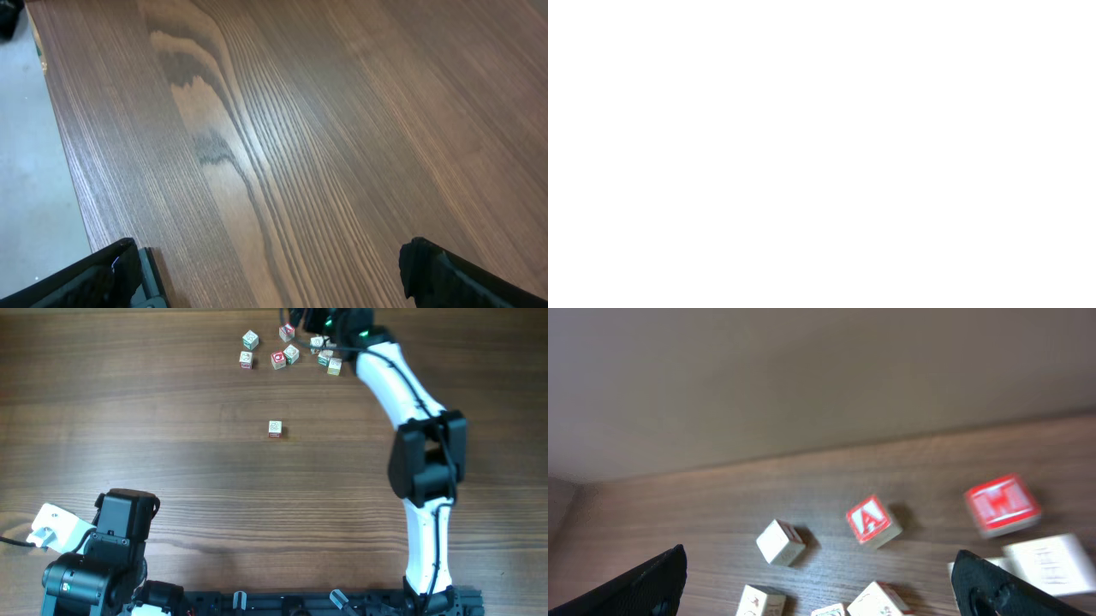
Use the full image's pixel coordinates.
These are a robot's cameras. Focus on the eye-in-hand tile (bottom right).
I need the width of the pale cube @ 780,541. 3.9 centimetres.
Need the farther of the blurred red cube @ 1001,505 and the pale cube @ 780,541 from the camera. The pale cube.
